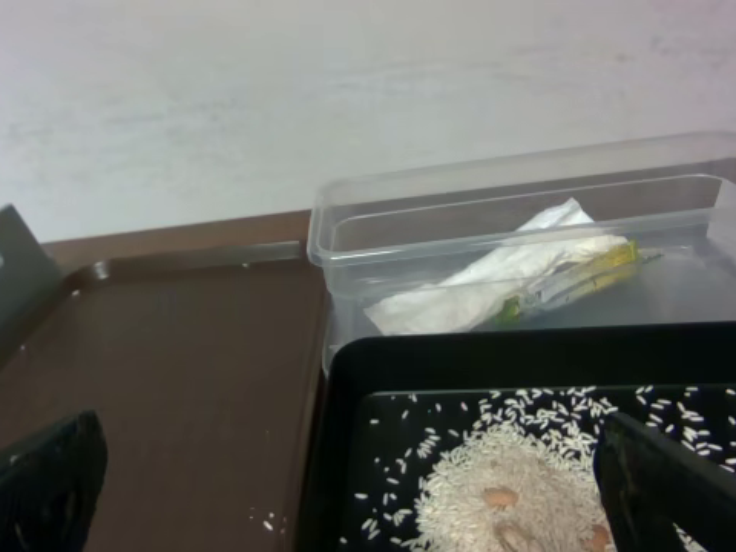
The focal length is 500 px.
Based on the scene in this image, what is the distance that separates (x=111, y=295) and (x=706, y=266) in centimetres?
53.1

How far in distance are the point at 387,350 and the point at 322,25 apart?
14.68 inches

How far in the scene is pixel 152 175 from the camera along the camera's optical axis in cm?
59.8

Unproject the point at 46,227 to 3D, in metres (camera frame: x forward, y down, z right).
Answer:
(0.631, -0.064, -0.424)

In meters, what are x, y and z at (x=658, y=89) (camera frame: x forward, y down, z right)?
(0.560, -0.206, 0.320)

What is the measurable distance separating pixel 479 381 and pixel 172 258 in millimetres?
363

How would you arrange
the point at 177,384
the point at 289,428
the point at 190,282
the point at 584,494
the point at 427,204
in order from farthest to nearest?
the point at 190,282 → the point at 427,204 → the point at 177,384 → the point at 289,428 → the point at 584,494

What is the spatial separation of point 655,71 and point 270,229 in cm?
46.1

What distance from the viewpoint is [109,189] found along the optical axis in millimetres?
606

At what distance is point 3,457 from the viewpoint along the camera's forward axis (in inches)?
2.91

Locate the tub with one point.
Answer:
[548,230]

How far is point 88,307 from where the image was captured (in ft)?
1.580

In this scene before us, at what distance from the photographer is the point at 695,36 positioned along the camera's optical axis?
53.2 cm

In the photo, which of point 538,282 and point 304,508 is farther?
point 538,282

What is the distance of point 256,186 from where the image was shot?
1.994 ft

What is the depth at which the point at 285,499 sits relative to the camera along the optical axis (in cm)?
27.2

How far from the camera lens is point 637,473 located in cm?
7.9

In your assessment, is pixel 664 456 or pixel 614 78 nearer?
pixel 664 456

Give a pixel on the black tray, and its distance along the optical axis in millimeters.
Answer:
[364,382], 332 millimeters
